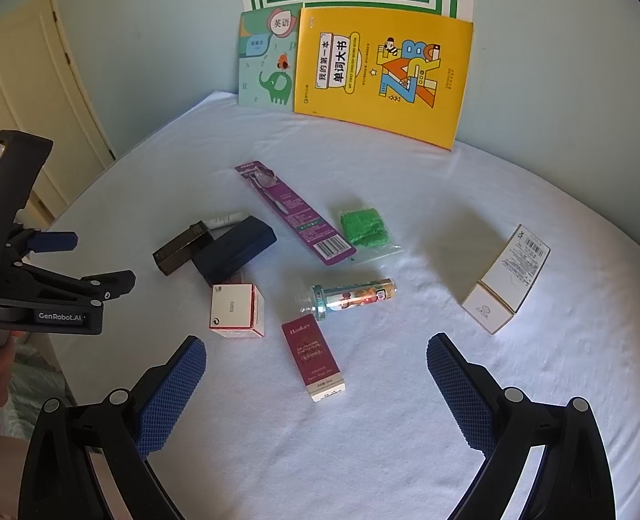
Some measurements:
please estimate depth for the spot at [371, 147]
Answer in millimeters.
About 427 millimeters from the camera.
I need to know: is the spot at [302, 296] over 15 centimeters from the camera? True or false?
true
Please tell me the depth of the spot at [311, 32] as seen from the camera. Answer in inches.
About 15.9 inches from the camera.
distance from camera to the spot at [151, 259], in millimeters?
The spot at [151, 259] sits about 323 millimeters away.
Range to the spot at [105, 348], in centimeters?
It's about 25.0 centimeters away.
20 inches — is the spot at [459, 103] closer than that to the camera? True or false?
true
